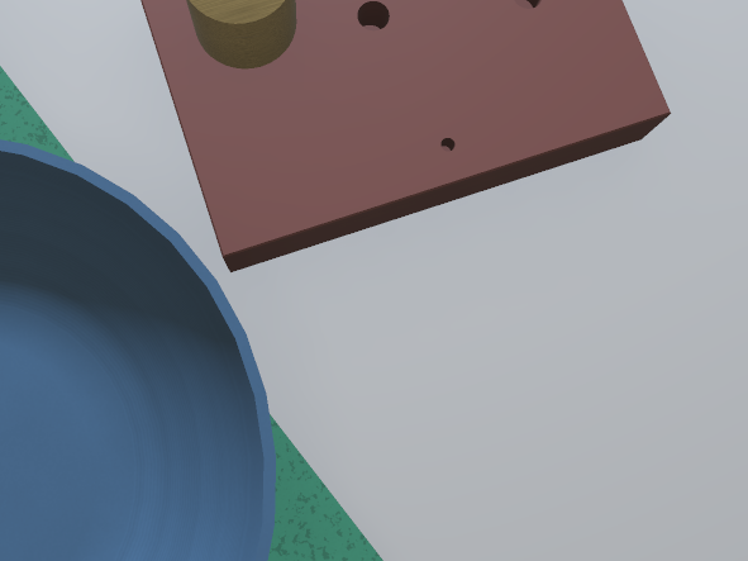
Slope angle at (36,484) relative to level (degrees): 0
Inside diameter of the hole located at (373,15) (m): 0.01
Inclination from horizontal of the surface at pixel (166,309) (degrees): 41
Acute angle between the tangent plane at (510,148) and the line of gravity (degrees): 90
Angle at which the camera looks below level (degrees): 79
